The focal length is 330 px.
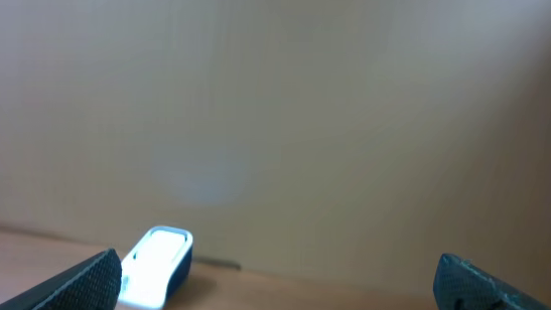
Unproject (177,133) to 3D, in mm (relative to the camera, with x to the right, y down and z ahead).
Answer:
(-191, -43, 639)

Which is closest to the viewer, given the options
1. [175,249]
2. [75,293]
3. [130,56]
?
[75,293]

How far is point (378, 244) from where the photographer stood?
2.067 feet

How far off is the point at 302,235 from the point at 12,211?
24.94 inches

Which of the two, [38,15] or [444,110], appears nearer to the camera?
[444,110]

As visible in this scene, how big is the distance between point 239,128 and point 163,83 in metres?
0.17

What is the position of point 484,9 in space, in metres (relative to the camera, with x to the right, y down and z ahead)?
(0.348, -0.243, 0.533)

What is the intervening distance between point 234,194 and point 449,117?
1.389 ft

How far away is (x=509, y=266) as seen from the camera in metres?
0.61

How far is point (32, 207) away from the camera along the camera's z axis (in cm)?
70.7

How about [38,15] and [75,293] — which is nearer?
[75,293]

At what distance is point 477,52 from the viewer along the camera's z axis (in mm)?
547

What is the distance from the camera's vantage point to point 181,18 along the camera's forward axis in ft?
1.96

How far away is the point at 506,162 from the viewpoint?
57.8 cm

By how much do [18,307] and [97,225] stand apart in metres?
0.72

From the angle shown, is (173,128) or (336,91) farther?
(173,128)

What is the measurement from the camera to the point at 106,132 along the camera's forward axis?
65.7 centimetres

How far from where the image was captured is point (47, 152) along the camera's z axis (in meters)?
0.68

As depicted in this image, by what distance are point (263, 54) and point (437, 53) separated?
30.4 cm

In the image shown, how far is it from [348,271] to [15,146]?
0.74 meters

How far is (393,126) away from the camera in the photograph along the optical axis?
587 mm

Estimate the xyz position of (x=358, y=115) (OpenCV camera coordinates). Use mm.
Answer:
(150, -72, 591)

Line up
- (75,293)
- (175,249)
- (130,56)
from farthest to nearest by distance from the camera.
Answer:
(130,56) > (175,249) > (75,293)
